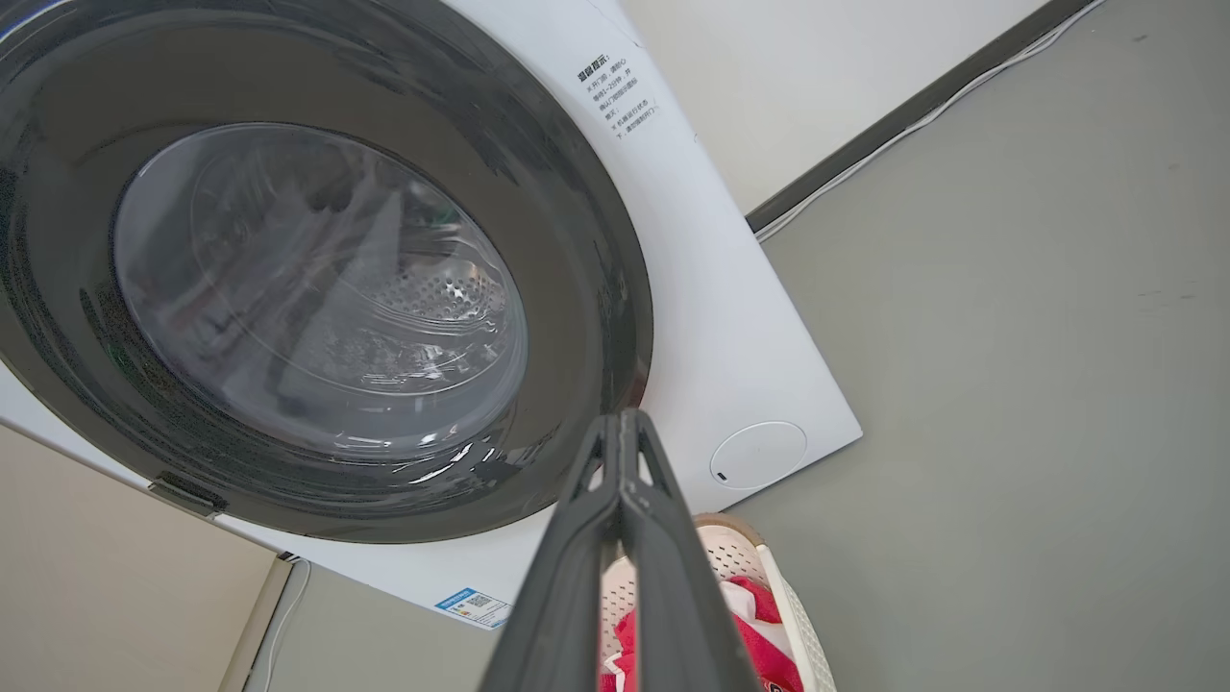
In terms of depth, which comes first from the camera: the white washing machine at column 378, row 246 or the white label at column 621, row 97?
the white label
I'd like to know the width of the white label at column 621, row 97. Give it in millimetres.
34 mm
